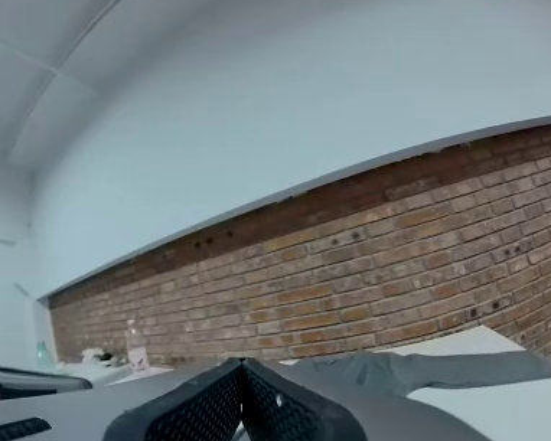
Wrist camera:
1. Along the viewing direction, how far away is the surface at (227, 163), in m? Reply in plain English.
The surface at (227, 163) appears at a camera distance of 0.935 metres.
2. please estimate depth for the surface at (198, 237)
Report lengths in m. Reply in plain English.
Along the camera's viewing axis, the surface at (198, 237) is 1.072 metres out.
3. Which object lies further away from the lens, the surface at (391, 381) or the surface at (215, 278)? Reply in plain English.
Of the surface at (391, 381) and the surface at (215, 278), the one farther from the camera is the surface at (215, 278).
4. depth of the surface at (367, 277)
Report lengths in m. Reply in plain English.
Seen from the camera, the surface at (367, 277) lies at a depth of 0.810 metres.
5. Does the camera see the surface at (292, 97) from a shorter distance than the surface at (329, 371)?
No
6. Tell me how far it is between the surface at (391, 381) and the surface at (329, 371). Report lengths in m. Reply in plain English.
As the crow flies, the surface at (391, 381) to the surface at (329, 371) is 0.243 metres.
